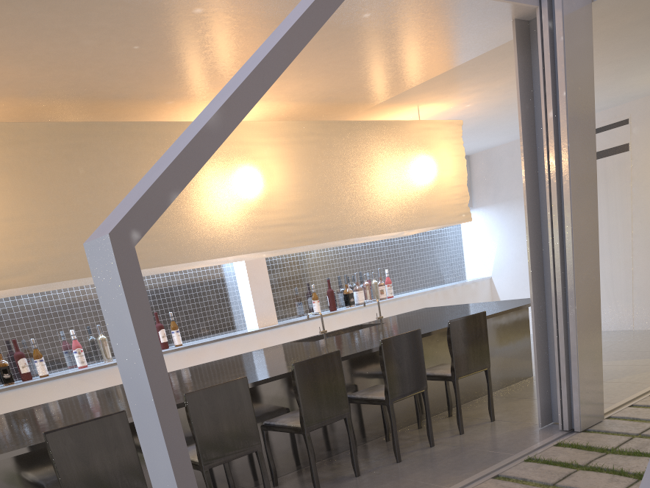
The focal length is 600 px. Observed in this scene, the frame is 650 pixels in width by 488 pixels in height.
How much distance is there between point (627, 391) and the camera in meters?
2.34

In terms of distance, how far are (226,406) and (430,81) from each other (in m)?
1.53

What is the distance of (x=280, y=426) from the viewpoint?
1833 millimetres

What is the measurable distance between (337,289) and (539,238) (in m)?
1.98

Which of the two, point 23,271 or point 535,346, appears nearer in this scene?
point 23,271

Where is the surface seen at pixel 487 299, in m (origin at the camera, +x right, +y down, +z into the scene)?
(1.17, 0.38, 4.52)

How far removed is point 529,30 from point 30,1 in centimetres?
137

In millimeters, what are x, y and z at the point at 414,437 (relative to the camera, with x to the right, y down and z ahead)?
(338, 689, 2198)

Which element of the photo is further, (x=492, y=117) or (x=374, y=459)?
(x=492, y=117)

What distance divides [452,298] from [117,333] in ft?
13.7

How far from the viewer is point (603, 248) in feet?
12.7

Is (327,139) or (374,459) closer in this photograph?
(374,459)

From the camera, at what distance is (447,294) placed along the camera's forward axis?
4260 millimetres

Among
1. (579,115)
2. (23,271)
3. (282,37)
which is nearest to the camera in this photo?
(282,37)

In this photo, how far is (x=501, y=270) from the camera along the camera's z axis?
4472 millimetres

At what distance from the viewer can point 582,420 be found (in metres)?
1.93

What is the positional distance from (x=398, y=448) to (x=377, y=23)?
3.89 feet

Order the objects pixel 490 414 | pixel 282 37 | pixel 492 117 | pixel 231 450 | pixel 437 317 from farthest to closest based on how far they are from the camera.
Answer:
1. pixel 492 117
2. pixel 437 317
3. pixel 490 414
4. pixel 231 450
5. pixel 282 37

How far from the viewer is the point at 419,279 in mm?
4410

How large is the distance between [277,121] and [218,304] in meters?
1.31

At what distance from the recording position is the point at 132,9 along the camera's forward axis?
156 cm

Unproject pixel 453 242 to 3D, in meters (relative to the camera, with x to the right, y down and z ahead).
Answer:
(0.92, 0.00, 4.66)

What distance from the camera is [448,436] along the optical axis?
6.99 ft
